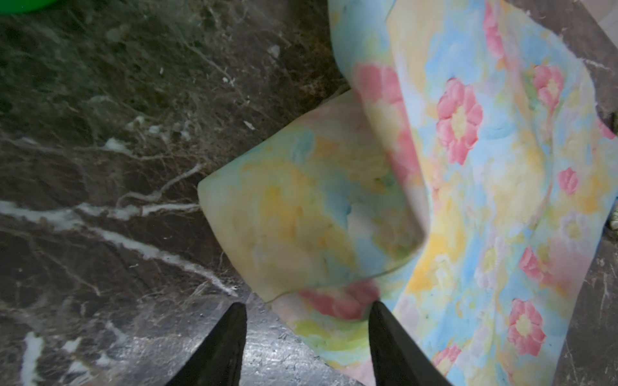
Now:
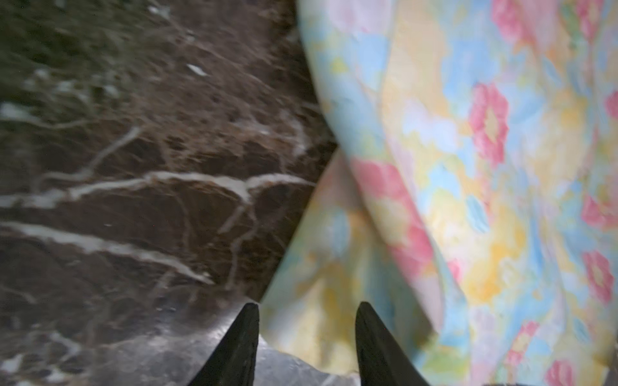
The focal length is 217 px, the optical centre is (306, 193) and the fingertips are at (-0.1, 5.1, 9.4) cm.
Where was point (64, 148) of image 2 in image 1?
[144, 175]
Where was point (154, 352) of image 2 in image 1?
[181, 350]
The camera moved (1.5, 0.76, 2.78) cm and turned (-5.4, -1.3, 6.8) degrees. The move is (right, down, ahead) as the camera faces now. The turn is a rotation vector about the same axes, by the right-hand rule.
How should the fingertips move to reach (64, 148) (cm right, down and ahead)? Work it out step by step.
Match in image 1: (144, 175)
Lens distortion: small
Corrected for the turn = (144, 175) rotated by (5.4, 1.3, -6.8) degrees = (148, 174)
Shift in x = 148 - 64 = 84 px
Pixels from centre = 148 - 306 = -158 px
Depth = (focal length · move right - pixels from centre · move ahead) / shift = (217 · 1.5 - (-158) · 2.78) / 84 = (325.5 - (-439.24)) / 84 = 764.74 / 84 = 9.1 cm
Right of the camera = (x - centre x) · depth / focal length = (64 - 306) · 9.1 / 217 = -10.1 cm
Down from the camera = (y - centre y) · depth / focal length = (148 - 193) · 9.1 / 217 = -1.9 cm
Offset = (right, down, depth) - fingertips = (-10.1, -1.9, 9.1) - (-0.1, 5.1, 9.4) = (-10.0, -7.0, -0.3) cm
Is that point where the fingertips would close? no
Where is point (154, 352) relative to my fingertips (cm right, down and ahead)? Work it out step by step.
Match in image 1: (181, 350)
Lens distortion: small
Corrected for the turn = (181, 350) rotated by (5.4, 1.3, -6.8) degrees = (212, 331)
Shift in x = 212 - 154 = 58 px
Pixels from centre = 212 - 306 = -94 px
Depth = (focal length · move right - pixels from centre · move ahead) / shift = (217 · 1.5 - (-94) · 2.78) / 58 = (325.5 - (-261.32)) / 58 = 586.82 / 58 = 10.1 cm
Right of the camera ≈ -7.1 cm
Down from the camera ≈ 6.9 cm
Offset = (right, down, depth) - fingertips = (-7.1, 6.9, 10.1) - (-0.1, 5.1, 9.4) = (-7.0, 1.8, 0.7) cm
Is that point where the fingertips would close? no
